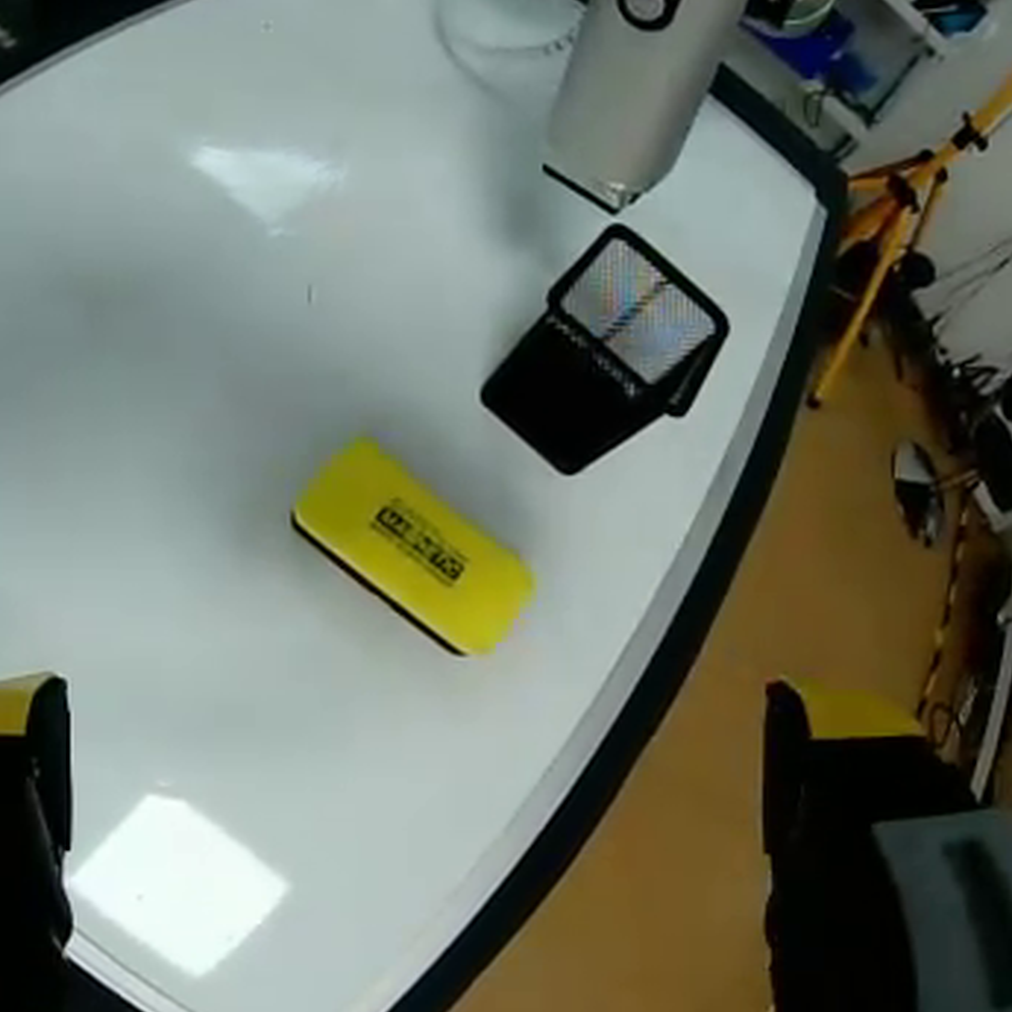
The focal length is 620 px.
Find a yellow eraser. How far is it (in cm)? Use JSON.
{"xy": [365, 511], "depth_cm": 27.0}
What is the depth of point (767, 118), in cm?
60.1
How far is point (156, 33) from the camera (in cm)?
39.7
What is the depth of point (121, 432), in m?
0.279
